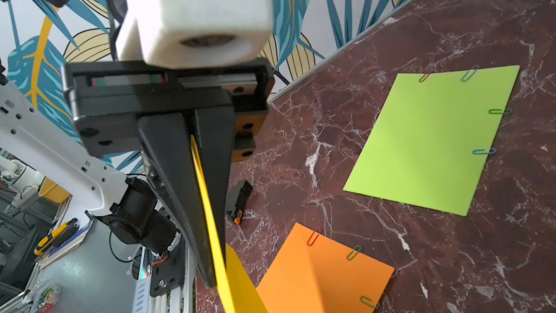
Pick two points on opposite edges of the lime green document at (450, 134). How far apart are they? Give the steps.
Actual span ≈ 15.3 cm
Opposite edges: (381, 109), (489, 149)
Span in the image = sqrt((489 - 381)^2 + (149 - 109)^2) = 115 px
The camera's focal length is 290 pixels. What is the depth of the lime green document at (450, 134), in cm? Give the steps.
Distance from the camera = focal length * actual span / span in the image = 290 * 15.3 / 115 = 38.6 cm
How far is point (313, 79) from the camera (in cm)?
60.6
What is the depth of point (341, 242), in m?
0.376
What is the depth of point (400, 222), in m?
0.348
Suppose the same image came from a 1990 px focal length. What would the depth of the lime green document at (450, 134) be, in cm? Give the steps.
Distance from the camera = focal length * actual span / span in the image = 1990 * 15.3 / 115 = 264.8 cm
